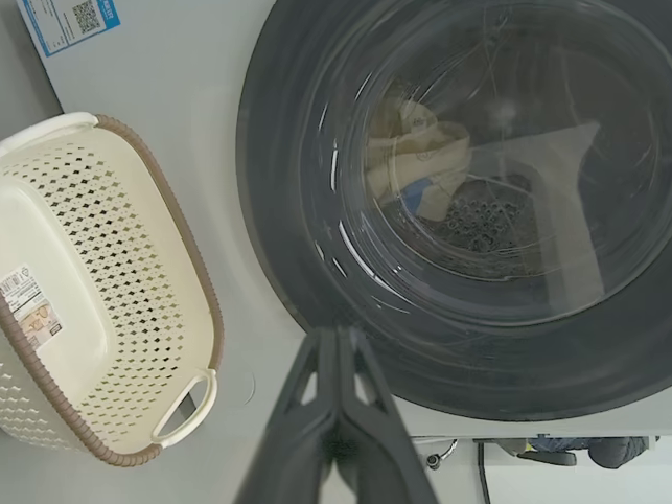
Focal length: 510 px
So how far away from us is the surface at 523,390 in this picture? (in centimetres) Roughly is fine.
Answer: Around 48 cm.
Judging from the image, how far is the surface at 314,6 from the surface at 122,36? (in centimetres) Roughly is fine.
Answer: Approximately 20 cm.
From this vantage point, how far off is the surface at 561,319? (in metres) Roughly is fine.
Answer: 0.47 m, roughly.
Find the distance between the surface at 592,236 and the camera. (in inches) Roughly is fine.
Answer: 18 in, roughly.
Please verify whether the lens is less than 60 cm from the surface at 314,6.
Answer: Yes
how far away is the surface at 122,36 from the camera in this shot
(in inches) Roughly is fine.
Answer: The depth is 19 in.
